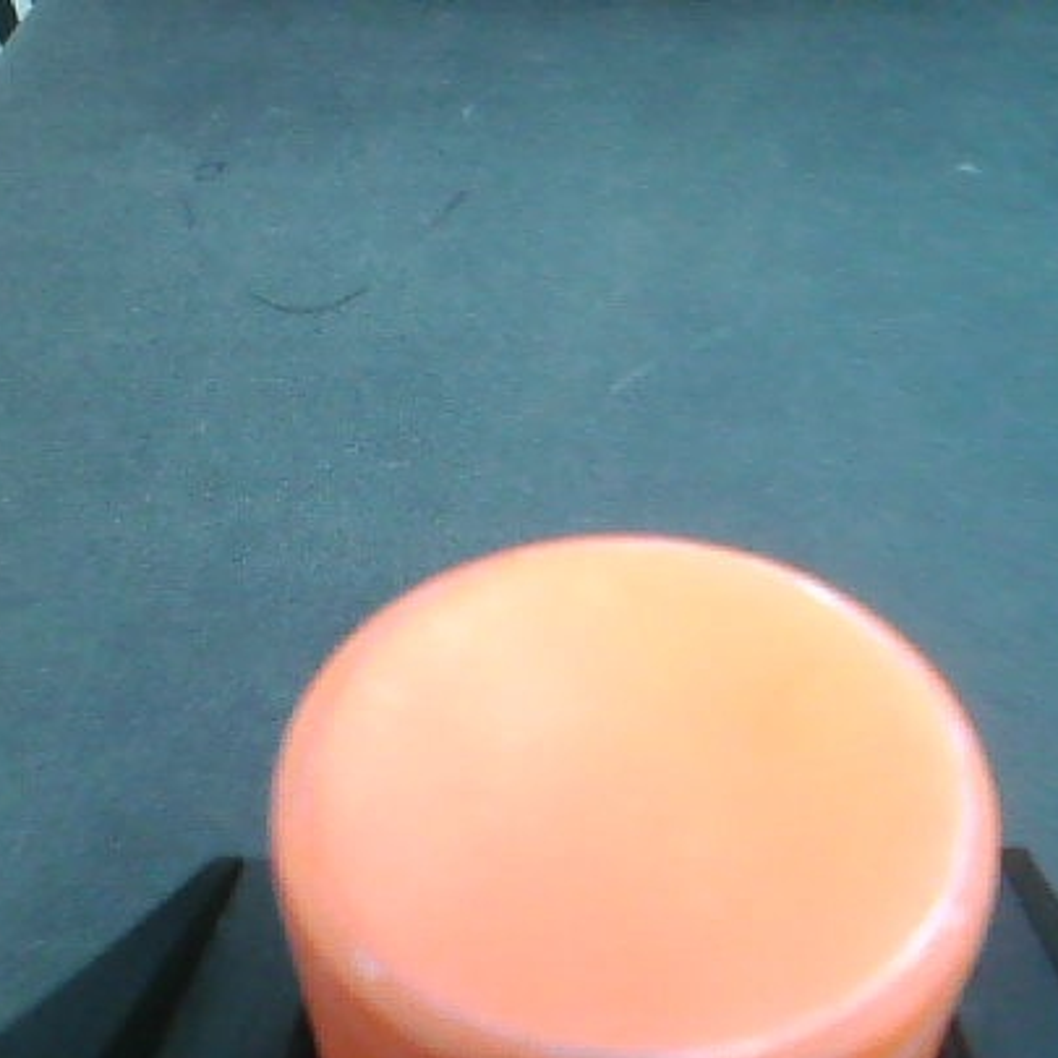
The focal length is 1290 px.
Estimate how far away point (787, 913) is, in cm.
7.3
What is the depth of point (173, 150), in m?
0.521
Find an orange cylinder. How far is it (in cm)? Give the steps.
Location: (636, 816)
Endpoints: (280, 894), (991, 894)
Size in the image = 991 − 280 = 711 px
Actual size ≈ 4.1 cm
Depth = focal length × actual size / size in the image = 1290 × 4.1 / 711 = 7.4 cm
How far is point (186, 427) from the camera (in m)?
0.416
